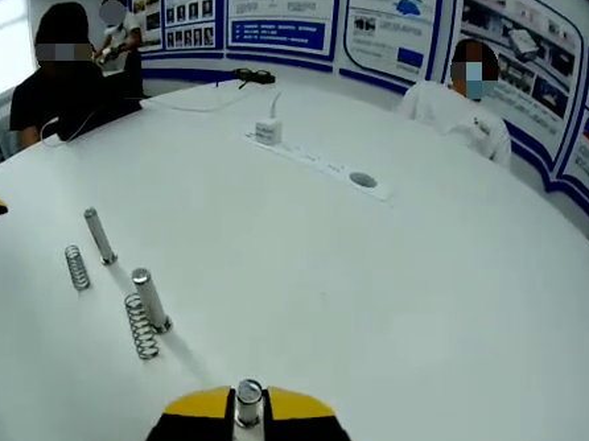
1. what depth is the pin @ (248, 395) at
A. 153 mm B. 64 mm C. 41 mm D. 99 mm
D. 99 mm
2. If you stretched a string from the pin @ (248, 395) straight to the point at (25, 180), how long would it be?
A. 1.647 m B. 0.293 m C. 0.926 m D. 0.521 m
D. 0.521 m
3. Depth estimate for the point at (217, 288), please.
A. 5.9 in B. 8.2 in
B. 8.2 in
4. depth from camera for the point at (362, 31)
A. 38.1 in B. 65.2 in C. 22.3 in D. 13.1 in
B. 65.2 in
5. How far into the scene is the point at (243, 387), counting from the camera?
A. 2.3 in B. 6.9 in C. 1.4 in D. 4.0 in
D. 4.0 in
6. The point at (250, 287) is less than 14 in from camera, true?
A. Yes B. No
A. Yes
